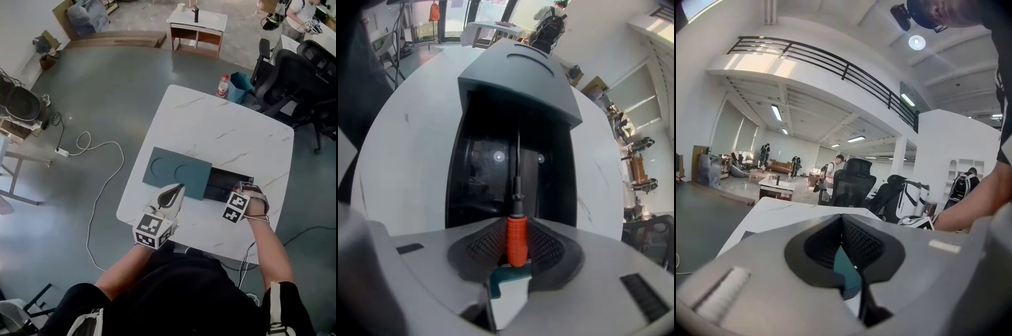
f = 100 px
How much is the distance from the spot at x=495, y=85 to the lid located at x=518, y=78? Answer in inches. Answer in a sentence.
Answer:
The segment joining the spot at x=495, y=85 and the lid located at x=518, y=78 has a length of 1.4 in.
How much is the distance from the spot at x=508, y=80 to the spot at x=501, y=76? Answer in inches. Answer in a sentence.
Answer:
The segment joining the spot at x=508, y=80 and the spot at x=501, y=76 has a length of 0.4 in.
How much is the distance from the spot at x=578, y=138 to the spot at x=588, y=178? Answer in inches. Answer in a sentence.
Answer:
The segment joining the spot at x=578, y=138 and the spot at x=588, y=178 has a length of 4.3 in.
